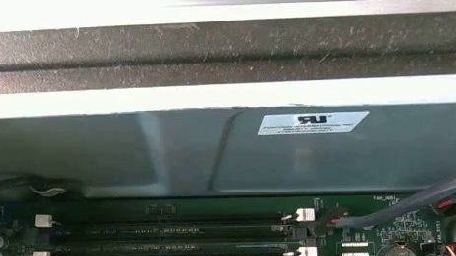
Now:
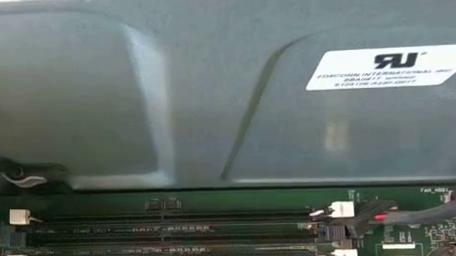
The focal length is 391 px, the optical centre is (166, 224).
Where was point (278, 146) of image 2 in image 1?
[248, 166]
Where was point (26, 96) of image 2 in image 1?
[62, 137]
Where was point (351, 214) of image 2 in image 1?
[312, 218]
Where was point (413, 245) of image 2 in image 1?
[366, 244]
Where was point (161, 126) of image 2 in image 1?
[158, 154]
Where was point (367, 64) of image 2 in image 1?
[295, 121]
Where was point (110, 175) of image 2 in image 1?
[117, 186]
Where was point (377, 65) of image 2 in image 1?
[301, 122]
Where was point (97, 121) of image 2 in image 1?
[110, 151]
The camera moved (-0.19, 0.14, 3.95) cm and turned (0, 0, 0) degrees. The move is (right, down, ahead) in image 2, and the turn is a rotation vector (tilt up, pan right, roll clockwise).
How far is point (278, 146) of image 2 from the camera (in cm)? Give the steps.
In image 1: (248, 166)
Lens distortion: small
With the camera's turn undone = (248, 166) rotated by (0, 0, 0) degrees = (248, 166)
Parallax in x = 248 - 278 = -30 px
Pixels from centre = 248 - 166 = 82 px
Depth = (focal length × move right - pixels from centre × move ahead) / parallax = (391 × (-0.19) - 82 × 3.95) / (-30) = (-74.29 - 323.9) / (-30) = -398.19 / (-30) = 13.3 cm
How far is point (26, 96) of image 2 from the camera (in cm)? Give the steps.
In image 1: (62, 137)
Lens distortion: small
With the camera's turn undone = (62, 137) rotated by (0, 0, 0) degrees = (62, 137)
Parallax in y = 137 - 96 = 41 px
Pixels from centre = 137 - 224 = -87 px
Depth = (focal length × move down - pixels from centre × move ahead) / parallax = (391 × 0.14 - (-87) × 3.95) / 41 = (54.74 - (-343.65)) / 41 = 398.39 / 41 = 9.7 cm
